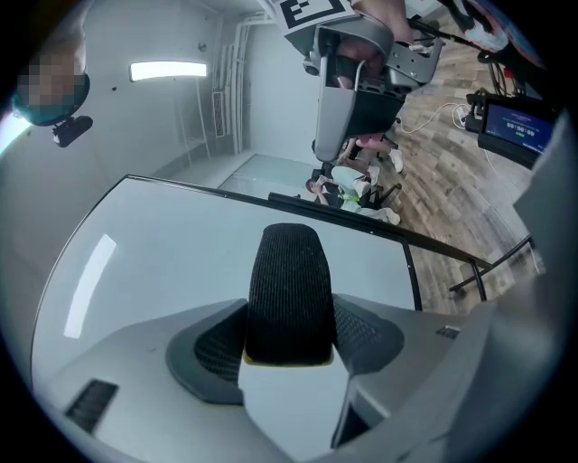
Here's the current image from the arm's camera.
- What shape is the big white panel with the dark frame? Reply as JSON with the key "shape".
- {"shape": "rectangular"}
- Tell me whether the surface at [213, 266] is closer to the camera than the spot at [290, 290]. (Y/N)
- N
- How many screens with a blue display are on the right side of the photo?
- One
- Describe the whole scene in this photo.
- A wide-angle camera looks along a gripper in an indoor room, with the room appearing turned on its side. A large, glossy white panel with a dark frame lies behind the gripper, and another gripper-like device with a printed marker is held near the top. People can be seen in the background near a wood-look floor, and a screen sits on the right.
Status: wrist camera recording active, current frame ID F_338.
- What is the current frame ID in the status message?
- F_338
